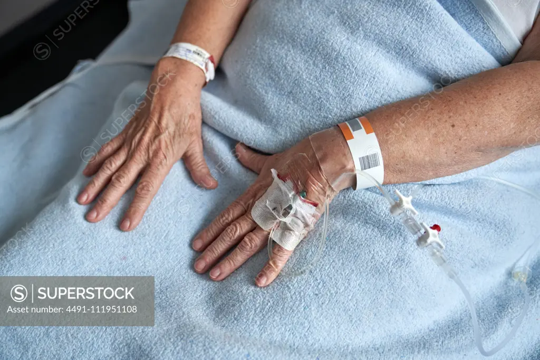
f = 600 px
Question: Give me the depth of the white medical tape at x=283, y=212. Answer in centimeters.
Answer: 60.1 centimetres

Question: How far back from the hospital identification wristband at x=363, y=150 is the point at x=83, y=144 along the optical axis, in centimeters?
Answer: 14.2 centimetres

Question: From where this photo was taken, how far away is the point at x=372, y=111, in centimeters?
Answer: 62.3 centimetres

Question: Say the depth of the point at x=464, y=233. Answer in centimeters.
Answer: 62.5 centimetres

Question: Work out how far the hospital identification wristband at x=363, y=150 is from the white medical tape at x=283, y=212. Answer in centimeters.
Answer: 10.1 centimetres

